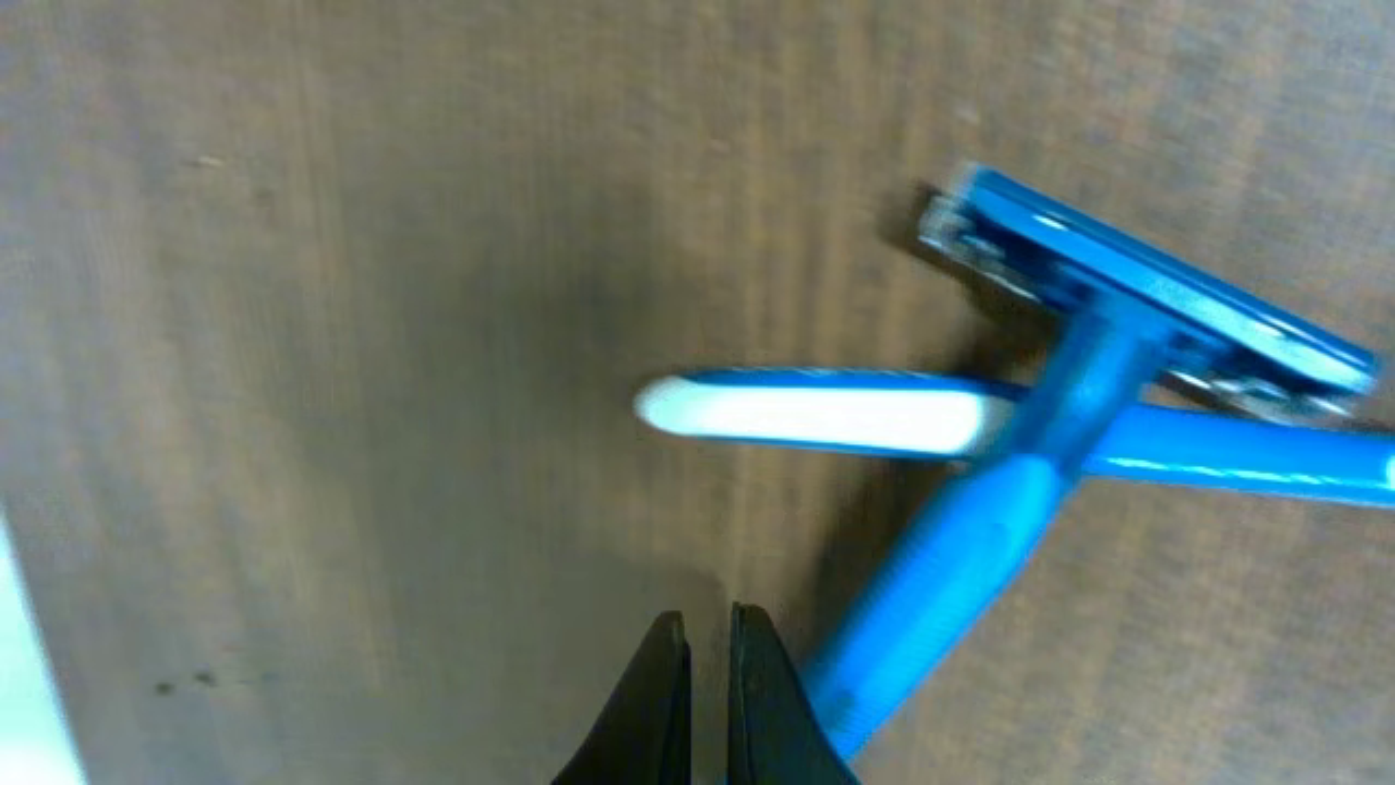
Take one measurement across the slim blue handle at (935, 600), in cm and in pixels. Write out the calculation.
Actual size ≈ 1.2 cm
Edges: (889, 560), (968, 629)
Size in pixels = √((968 − 889)² + (629 − 560)²) = 105 px
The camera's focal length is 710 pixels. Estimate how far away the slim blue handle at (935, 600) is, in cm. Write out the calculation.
Depth = focal length × actual size ÷ size in pixels = 710 × 1.2 ÷ 105 = 8.1 cm
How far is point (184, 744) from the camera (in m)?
0.209
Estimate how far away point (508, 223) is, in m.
0.113
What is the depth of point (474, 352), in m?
0.123
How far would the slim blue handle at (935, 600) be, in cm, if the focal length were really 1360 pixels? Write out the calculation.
Depth = focal length × actual size ÷ size in pixels = 1360 × 1.2 ÷ 105 = 15.5 cm
